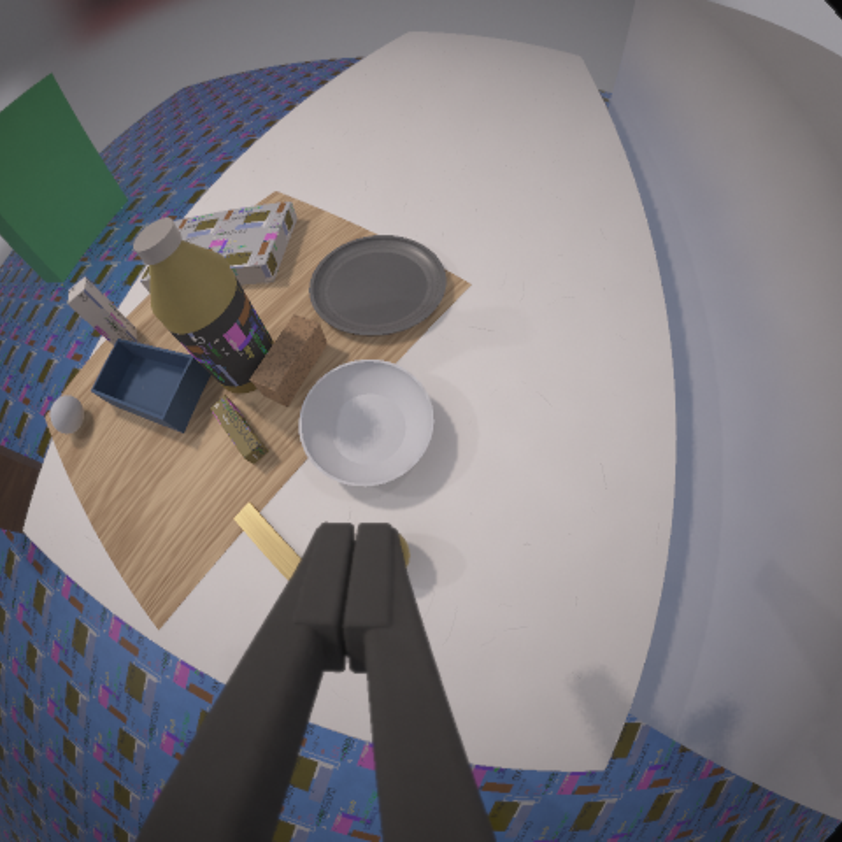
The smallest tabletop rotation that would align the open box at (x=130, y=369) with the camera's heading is 76 deg.
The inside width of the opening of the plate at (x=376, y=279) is 12.6cm.
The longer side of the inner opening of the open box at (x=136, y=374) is 11.5cm.
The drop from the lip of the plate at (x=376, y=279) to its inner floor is 0.9cm.
